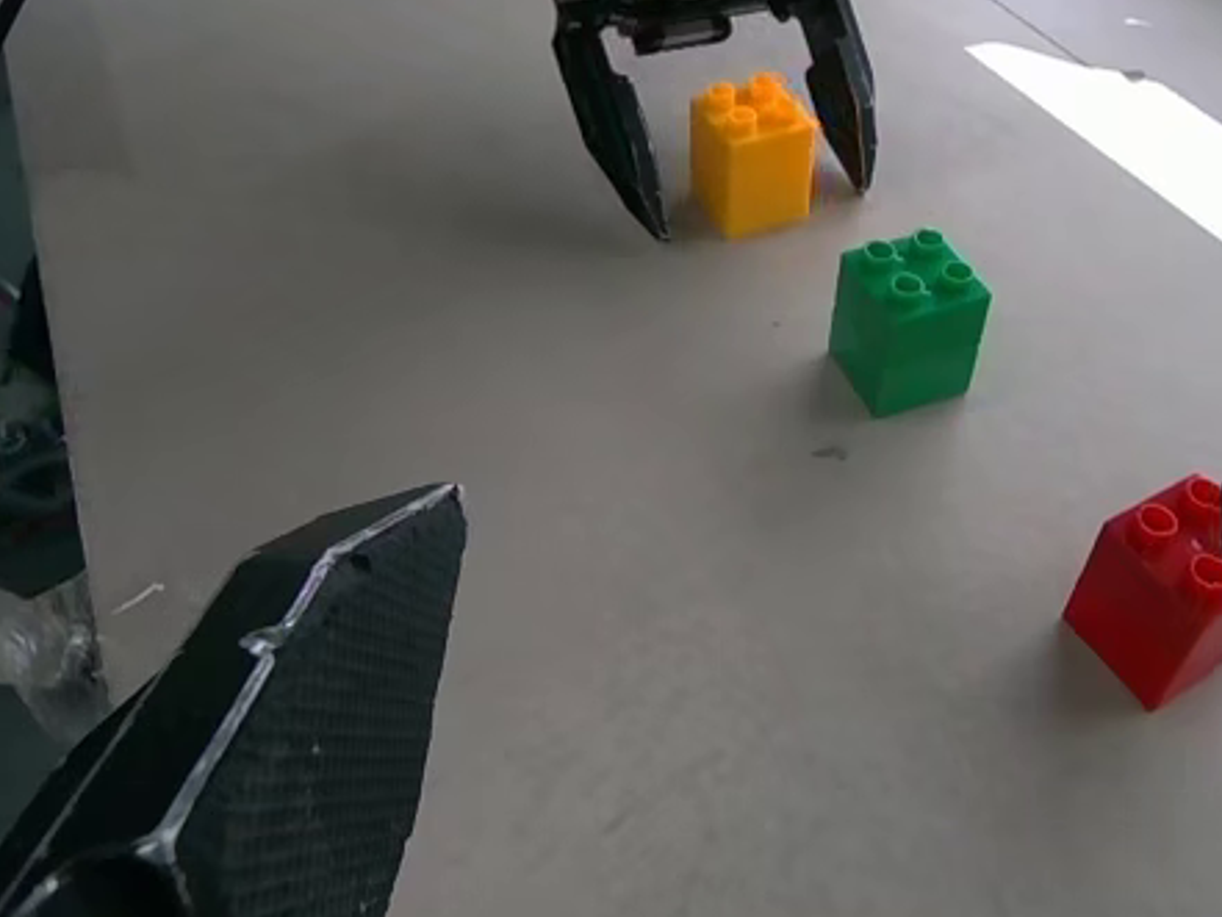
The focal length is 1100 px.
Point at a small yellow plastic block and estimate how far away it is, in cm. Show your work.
Pixel: (755, 137)
Edge pixels: (753, 76), (753, 231)
Apparent size = 231 - 76 = 155 px
Actual size ≈ 4.9 cm
Depth = focal length × actual size / apparent size = 1100 × 4.9 / 155 = 34.8 cm
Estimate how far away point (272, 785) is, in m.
0.064
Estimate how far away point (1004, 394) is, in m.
0.312
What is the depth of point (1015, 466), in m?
0.293
